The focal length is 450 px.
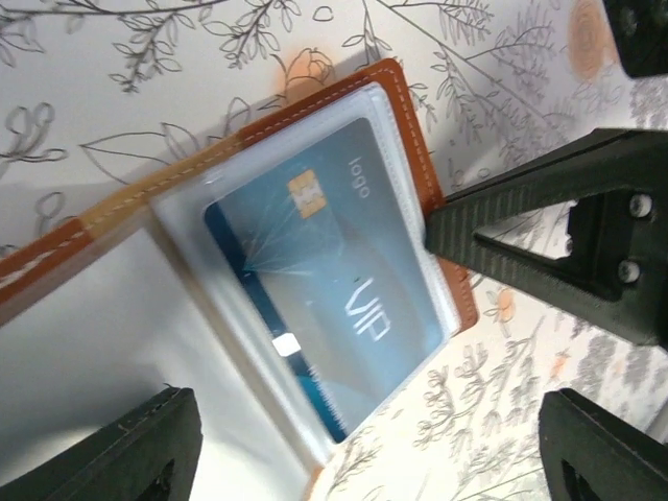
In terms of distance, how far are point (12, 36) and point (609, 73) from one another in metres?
0.27

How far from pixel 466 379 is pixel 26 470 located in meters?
0.16

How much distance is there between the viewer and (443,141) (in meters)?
0.16

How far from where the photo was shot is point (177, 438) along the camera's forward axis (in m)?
0.09

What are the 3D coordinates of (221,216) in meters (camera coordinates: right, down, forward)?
(-0.026, -0.008, 0.107)

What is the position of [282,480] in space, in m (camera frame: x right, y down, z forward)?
(-0.015, 0.067, 0.133)

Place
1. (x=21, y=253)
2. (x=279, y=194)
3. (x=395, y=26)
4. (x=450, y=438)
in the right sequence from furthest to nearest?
(x=450, y=438) → (x=395, y=26) → (x=279, y=194) → (x=21, y=253)

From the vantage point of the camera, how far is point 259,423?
0.12m

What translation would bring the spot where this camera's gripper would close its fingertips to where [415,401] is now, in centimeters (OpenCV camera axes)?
(2.4, 2.5, 8.1)

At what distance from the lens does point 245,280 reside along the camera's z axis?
0.11 m

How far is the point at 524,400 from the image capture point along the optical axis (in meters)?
0.23

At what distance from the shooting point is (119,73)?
0.10 meters

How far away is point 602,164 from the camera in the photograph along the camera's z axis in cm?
12.8

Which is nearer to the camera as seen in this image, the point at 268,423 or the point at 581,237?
the point at 268,423

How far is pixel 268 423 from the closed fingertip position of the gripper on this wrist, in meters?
0.04

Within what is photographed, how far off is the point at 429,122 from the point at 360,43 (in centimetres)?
3.8

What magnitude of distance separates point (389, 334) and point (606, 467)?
81mm

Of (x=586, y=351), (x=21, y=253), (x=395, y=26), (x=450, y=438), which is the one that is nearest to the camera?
(x=21, y=253)

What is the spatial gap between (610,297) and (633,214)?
0.03m

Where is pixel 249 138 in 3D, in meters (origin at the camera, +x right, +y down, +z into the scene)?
(-0.021, -0.028, 0.113)

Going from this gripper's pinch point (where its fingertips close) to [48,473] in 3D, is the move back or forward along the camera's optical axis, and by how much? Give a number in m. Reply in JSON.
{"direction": "back", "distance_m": 0.033}

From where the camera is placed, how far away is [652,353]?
14.01 inches

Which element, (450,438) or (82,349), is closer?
(82,349)

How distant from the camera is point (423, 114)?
0.15m

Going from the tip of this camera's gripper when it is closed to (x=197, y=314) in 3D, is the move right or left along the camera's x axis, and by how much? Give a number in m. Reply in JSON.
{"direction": "left", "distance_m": 0.040}

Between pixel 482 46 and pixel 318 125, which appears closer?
pixel 318 125

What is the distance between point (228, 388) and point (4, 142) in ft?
0.23
